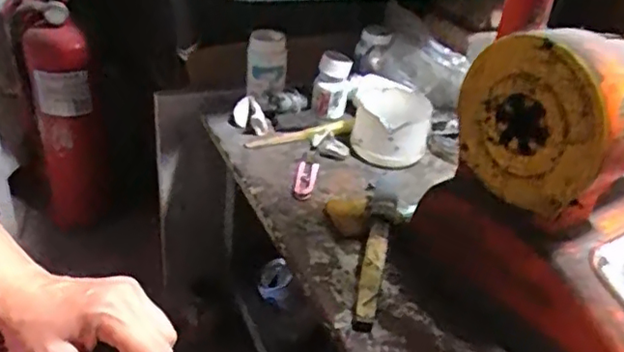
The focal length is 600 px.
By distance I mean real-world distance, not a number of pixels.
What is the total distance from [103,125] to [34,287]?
902 millimetres

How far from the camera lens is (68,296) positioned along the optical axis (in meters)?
0.36

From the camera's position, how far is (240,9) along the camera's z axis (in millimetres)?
742

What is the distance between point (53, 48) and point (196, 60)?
334 mm

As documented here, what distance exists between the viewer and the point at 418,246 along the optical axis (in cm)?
56.1

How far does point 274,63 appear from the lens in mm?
770

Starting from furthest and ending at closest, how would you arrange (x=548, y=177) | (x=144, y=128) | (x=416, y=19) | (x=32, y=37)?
(x=144, y=128) → (x=32, y=37) → (x=416, y=19) → (x=548, y=177)

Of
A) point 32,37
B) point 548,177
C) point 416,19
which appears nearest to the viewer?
point 548,177

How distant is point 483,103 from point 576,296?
0.17 metres

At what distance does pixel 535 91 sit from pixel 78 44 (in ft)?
2.57

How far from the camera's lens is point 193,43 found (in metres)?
0.75

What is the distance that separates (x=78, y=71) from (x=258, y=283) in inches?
18.41

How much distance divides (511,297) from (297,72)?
1.411ft

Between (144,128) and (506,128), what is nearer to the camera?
(506,128)

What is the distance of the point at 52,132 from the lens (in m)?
1.07

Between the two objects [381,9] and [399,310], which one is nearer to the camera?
[399,310]

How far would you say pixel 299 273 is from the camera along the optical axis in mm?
545

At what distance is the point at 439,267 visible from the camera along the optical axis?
1.731 feet

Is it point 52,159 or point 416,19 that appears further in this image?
point 52,159

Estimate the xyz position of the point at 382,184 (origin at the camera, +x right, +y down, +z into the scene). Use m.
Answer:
(0.077, 0.009, 0.652)

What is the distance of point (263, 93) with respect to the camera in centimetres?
76.8

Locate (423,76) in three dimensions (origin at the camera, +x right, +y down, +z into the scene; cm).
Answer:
(14.5, -12.9, 78.4)

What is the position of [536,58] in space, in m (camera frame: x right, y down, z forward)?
(0.167, -0.087, 0.448)
